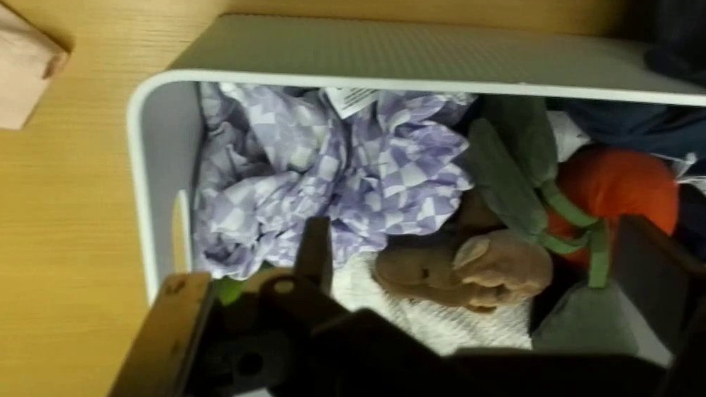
Guess how far point <505, 164> is from the lens. Roughly is fine.

311 millimeters.

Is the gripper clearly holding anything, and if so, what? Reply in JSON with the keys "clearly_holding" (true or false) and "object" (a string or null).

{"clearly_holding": false, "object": null}

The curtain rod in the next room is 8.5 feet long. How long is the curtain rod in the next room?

8.5 feet

quick check: point <62, 285> or the brown plush toy at <497, 265> closer to cam?

The brown plush toy at <497, 265>.

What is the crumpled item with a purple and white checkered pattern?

It is a piece of patterned fabric, possibly a garment, with a white tag.

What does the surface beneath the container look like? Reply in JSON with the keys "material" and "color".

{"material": "wood or wood-look", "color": "yellowish tan"}

